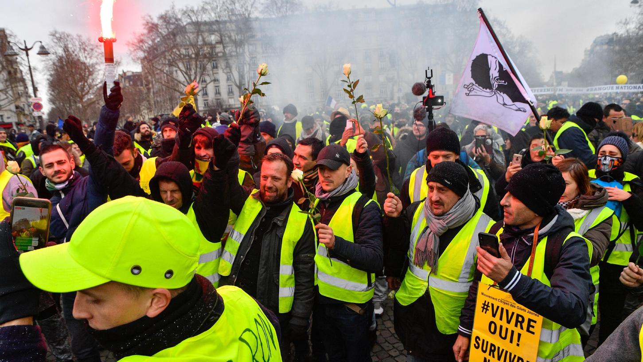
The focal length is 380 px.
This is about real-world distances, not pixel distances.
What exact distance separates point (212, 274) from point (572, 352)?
240cm

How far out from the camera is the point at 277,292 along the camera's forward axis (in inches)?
110

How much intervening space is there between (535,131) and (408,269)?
7469 mm

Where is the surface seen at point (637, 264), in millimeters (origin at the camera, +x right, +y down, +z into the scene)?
(2061, 541, 2465)

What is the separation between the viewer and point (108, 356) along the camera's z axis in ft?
13.2

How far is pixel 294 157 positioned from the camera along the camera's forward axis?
12.4 feet

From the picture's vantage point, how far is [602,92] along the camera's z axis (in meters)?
21.1

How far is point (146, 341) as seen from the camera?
1.17 meters

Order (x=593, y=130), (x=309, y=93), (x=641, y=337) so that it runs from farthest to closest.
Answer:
(x=309, y=93) → (x=593, y=130) → (x=641, y=337)

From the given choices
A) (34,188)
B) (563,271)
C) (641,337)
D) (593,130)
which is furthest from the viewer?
(593,130)

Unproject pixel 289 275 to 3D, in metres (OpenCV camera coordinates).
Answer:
(-0.24, 0.70, 2.79)

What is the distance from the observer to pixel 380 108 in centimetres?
279

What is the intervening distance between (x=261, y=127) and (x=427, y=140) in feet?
12.5

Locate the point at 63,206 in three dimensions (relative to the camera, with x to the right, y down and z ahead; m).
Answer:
(-2.34, 0.23, 3.42)

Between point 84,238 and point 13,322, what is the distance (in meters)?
1.14

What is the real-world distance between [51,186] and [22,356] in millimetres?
2375

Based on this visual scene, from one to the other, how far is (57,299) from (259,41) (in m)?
35.4

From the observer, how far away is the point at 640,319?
1.32 metres

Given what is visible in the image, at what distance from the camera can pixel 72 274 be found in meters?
1.14

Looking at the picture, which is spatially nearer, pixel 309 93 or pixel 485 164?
pixel 485 164

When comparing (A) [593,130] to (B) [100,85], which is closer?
(A) [593,130]

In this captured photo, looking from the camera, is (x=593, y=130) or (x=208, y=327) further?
(x=593, y=130)

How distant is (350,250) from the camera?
8.43 feet
